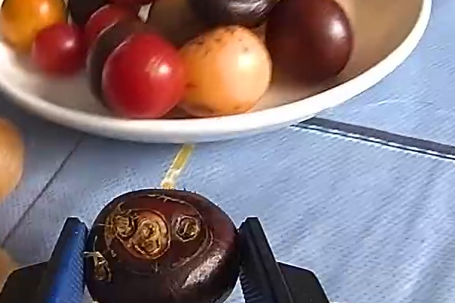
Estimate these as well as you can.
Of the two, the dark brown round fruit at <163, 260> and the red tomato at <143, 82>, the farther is the red tomato.
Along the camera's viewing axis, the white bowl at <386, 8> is 22.0cm out.
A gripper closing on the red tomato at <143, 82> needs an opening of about 2.9cm.
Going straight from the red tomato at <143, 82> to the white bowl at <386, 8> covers 14.9cm.
